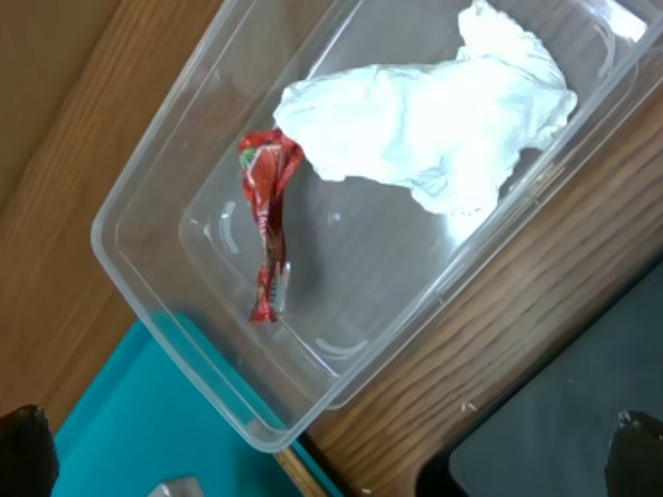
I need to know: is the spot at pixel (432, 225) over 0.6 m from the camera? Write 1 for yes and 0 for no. 0
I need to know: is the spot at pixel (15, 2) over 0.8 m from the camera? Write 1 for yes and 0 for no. 0
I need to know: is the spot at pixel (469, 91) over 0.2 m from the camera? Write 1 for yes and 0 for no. 1
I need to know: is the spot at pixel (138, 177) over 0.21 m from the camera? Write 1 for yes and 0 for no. 1
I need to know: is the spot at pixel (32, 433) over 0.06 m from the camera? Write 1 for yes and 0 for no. 1
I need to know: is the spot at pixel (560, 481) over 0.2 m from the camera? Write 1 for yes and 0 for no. 1
